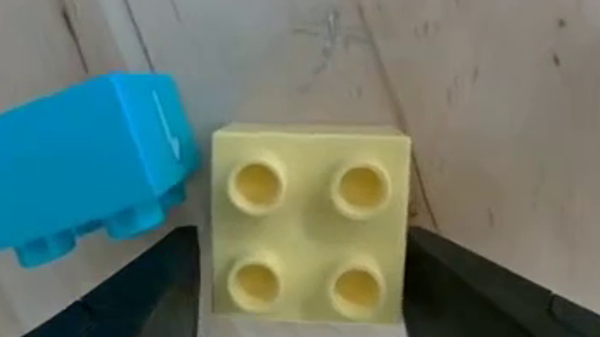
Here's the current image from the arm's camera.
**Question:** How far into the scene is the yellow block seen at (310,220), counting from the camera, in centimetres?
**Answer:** 8.4 cm

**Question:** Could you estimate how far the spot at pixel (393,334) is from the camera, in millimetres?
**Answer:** 109 mm

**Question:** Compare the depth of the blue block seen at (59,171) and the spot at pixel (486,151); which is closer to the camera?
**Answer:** The blue block seen at (59,171)

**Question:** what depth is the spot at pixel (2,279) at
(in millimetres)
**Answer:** 109 mm

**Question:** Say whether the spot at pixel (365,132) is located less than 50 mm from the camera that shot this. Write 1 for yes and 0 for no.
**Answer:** 0

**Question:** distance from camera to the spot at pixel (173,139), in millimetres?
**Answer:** 91 mm

